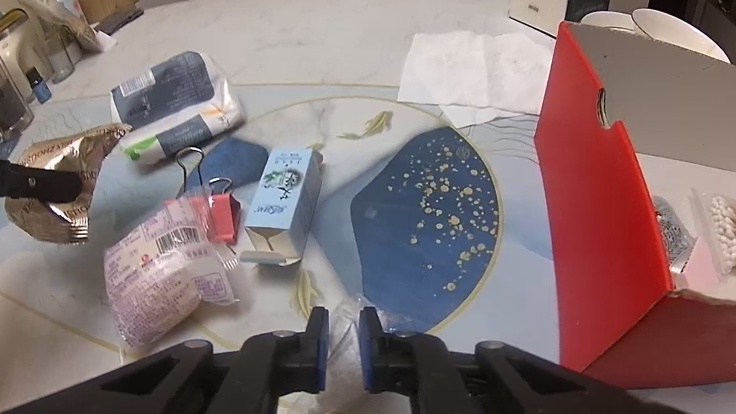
Query: Panning which way, right or left, would carry the red-sided box at pixel (x=631, y=104) out of view before it ever reaches the centre?
Result: Left.
Query: Which side of the image centre is crowded by the red-sided box at pixel (x=631, y=104), right or left?
Result: Right.
